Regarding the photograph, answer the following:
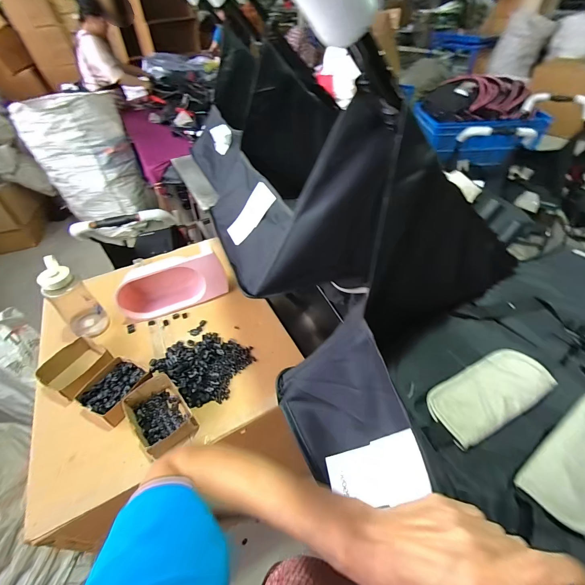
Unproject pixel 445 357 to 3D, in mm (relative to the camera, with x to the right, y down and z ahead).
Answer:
(231, 99, 453)

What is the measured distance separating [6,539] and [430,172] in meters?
1.39

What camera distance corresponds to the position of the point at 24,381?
1326 mm

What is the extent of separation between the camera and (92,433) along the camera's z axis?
0.64 metres

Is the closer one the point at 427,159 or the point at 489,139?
the point at 427,159

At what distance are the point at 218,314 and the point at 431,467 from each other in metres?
0.69

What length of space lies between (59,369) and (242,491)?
0.68 meters

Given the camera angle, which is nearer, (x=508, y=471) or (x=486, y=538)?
(x=486, y=538)

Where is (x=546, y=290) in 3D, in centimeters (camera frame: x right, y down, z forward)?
(48.3, -0.4, 56.9)

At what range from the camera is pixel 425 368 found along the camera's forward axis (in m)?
0.43

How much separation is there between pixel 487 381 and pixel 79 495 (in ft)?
2.45

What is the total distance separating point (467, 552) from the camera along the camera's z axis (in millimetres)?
204

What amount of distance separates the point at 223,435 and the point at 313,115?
738 mm

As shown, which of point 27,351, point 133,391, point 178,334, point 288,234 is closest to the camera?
point 288,234

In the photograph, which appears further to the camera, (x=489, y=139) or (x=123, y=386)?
(x=489, y=139)

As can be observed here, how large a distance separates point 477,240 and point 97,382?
0.81 metres

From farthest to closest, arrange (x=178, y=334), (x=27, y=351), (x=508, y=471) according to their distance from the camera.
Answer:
(x=27, y=351) > (x=178, y=334) > (x=508, y=471)

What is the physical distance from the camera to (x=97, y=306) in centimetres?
81.4

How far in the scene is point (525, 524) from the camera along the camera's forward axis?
0.958 feet

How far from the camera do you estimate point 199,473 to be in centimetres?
31.3

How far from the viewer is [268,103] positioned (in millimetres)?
636

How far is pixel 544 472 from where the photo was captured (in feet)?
1.09

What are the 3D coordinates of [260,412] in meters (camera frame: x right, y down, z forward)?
(-0.071, 0.263, 0.660)
